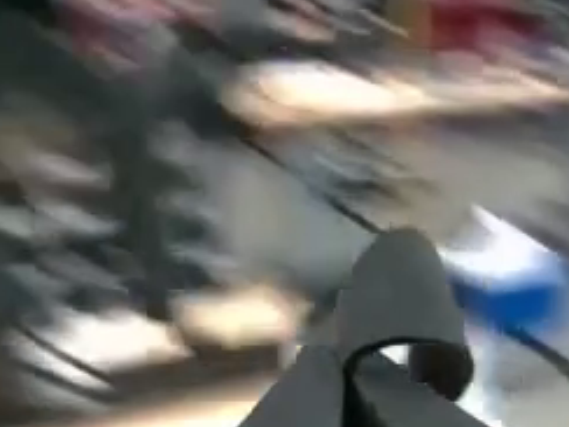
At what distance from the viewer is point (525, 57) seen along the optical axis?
9.645 ft

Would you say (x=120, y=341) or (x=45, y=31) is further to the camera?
(x=120, y=341)

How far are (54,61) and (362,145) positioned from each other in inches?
155.83

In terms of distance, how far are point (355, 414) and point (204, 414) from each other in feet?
1.965

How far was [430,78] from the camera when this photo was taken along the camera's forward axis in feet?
8.852

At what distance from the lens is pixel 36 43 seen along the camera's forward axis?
0.682 ft

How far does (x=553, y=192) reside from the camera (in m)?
3.700

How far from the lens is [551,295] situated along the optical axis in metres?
2.493

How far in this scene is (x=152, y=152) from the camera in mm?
213

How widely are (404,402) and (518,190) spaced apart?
385.4 centimetres

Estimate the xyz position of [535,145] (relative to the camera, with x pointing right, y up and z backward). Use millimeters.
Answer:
(1479, 395, -4514)

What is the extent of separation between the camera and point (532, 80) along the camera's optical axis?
103.02 inches

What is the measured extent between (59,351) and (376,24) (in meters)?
3.624

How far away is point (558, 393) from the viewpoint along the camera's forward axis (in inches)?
86.32

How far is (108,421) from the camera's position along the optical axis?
0.656m

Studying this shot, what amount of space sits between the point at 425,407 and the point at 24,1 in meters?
0.168

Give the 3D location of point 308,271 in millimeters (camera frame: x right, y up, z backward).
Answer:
(94, -232, -2964)

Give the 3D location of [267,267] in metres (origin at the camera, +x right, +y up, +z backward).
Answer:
(-0.072, -0.218, -3.024)

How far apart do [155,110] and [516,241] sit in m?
2.514
